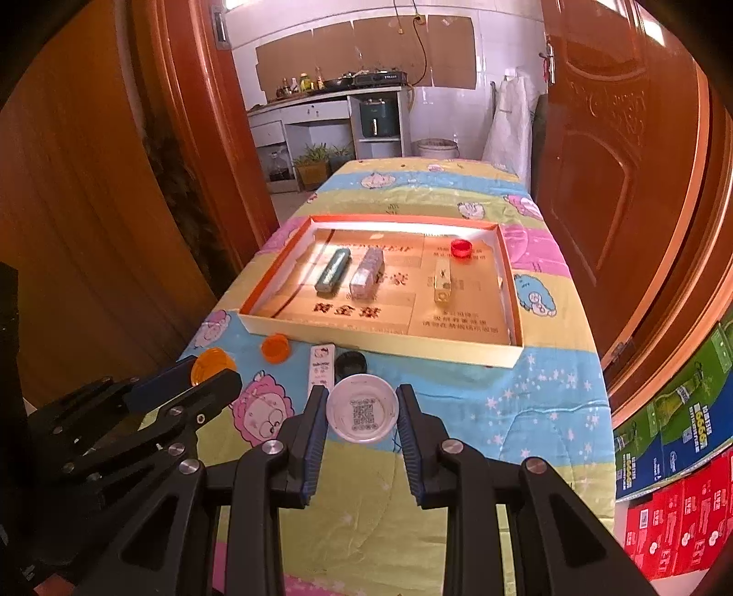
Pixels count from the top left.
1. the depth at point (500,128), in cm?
About 117.6 cm from the camera.
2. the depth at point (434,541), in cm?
About 15.5 cm from the camera.
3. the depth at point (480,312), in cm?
About 28.8 cm from the camera.
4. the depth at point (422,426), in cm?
About 9.1 cm from the camera.
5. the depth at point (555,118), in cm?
About 67.6 cm from the camera.
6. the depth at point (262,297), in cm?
About 33.5 cm from the camera.
